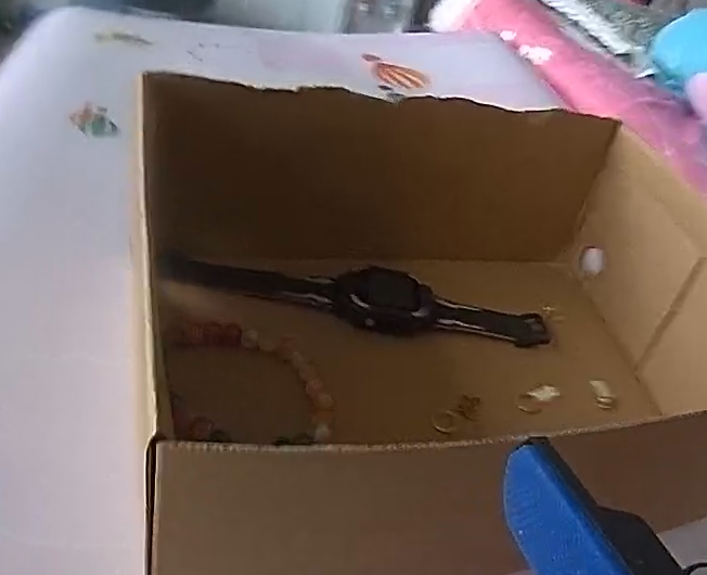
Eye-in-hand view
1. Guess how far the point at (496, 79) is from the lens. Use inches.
27.7
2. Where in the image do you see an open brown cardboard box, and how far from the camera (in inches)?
(413, 521), 7.7 inches
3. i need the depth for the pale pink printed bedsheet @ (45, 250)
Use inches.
13.8
